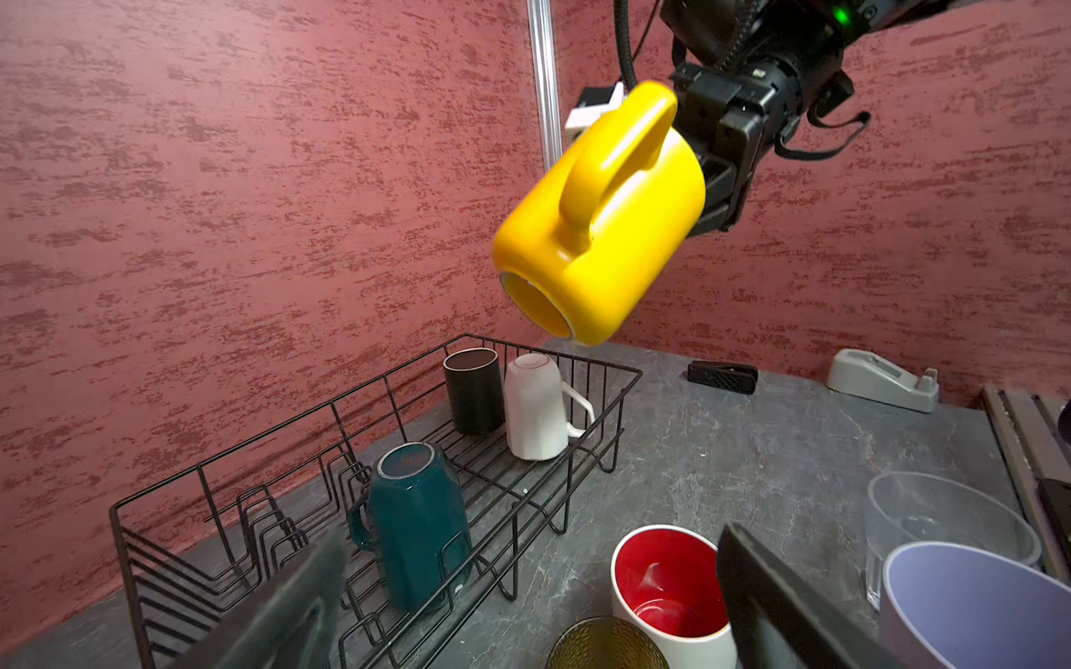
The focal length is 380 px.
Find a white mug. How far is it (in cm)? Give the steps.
Pixel: (541, 430)
Edges: (506, 433), (564, 382)
Size in the image = sqrt((564 - 506)^2 + (433 - 382)^2) = 77 px
Actual size: about 9.8 cm
Distance from the camera = focal length * actual size / size in the image = 380 * 9.8 / 77 = 48.4 cm
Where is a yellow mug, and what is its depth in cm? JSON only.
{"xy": [589, 238], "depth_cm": 16.4}
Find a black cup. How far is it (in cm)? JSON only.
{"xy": [474, 377], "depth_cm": 51.8}
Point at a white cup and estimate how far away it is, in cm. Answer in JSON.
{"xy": [664, 565], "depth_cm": 30.1}
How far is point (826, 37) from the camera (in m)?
0.247
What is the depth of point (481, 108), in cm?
72.1
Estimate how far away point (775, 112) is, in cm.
22.1
